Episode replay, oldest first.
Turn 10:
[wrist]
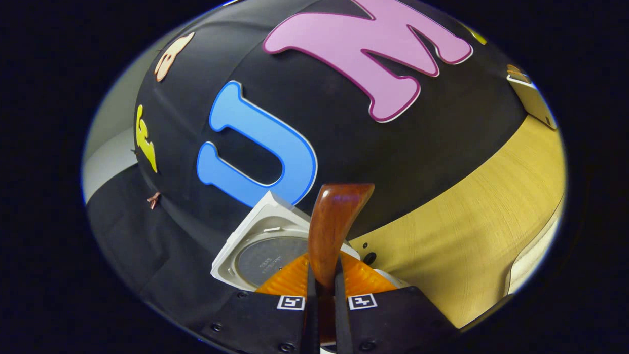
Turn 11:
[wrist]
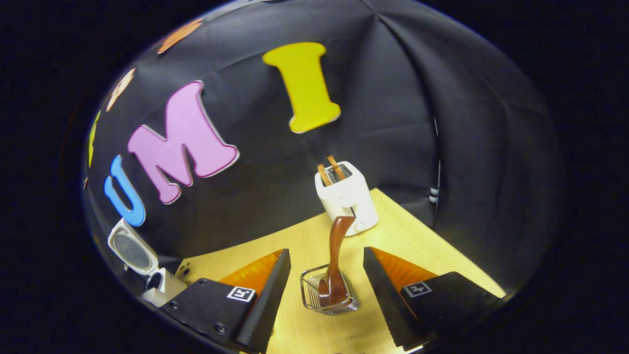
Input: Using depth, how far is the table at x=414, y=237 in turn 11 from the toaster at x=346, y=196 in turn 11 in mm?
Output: Roughly 200mm in a straight line.
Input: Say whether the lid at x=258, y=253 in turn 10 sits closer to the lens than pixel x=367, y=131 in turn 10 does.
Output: Yes
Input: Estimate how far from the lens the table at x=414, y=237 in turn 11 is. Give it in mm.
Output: It's about 294mm away.
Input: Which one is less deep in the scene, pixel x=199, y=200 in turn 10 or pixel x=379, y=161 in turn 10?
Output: Pixel x=379, y=161 in turn 10 is closest.
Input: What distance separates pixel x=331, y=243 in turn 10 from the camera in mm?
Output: Estimated at 88mm.
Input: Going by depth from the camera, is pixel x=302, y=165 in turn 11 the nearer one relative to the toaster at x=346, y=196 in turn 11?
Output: No
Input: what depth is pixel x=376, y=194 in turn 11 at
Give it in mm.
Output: Somewhere near 532mm.
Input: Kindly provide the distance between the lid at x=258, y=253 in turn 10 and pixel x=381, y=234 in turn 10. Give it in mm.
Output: Around 465mm.
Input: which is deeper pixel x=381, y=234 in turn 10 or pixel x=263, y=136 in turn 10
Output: Pixel x=381, y=234 in turn 10 lies farther out.
